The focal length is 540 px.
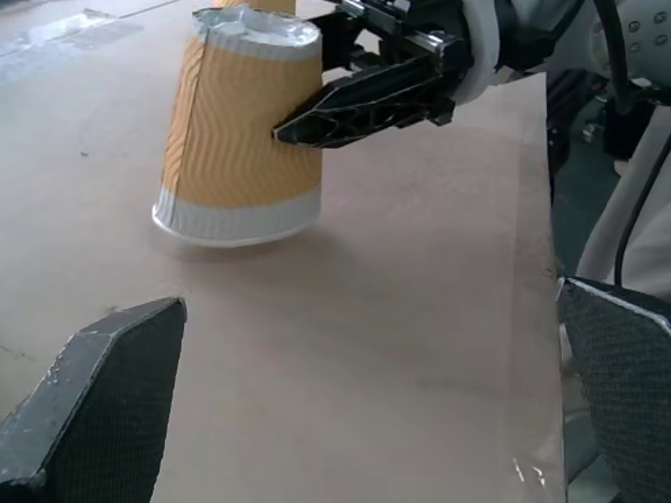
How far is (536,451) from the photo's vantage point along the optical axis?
0.647 feet

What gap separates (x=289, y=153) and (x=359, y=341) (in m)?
0.086

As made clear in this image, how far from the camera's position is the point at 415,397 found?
20.7 centimetres

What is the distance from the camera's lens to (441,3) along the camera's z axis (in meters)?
0.250

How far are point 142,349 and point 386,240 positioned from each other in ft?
0.714

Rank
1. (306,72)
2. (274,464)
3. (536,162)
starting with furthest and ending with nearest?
1. (536,162)
2. (306,72)
3. (274,464)

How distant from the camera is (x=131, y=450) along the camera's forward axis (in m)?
0.073

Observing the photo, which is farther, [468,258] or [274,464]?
[468,258]

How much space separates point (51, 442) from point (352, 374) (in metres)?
0.160

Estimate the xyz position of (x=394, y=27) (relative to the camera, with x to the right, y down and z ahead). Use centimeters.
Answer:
(2.7, -10.2, 25.2)

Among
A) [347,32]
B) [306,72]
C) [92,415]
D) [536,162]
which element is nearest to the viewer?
[92,415]

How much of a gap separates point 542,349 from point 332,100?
0.473 ft

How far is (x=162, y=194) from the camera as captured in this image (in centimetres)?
24.2

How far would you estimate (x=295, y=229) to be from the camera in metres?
0.255

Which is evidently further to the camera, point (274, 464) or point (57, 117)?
point (57, 117)

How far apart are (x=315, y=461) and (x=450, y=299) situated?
11.5cm

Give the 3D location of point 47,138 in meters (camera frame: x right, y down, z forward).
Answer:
(-0.167, -0.066, 0.310)

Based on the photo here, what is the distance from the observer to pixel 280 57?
8.41 inches

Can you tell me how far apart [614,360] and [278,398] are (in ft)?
0.433

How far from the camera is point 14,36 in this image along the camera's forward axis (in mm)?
427

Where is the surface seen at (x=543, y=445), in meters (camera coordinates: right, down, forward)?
(0.078, 0.073, 0.200)

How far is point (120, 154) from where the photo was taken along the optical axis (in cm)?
31.0

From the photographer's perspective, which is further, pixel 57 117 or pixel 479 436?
pixel 57 117
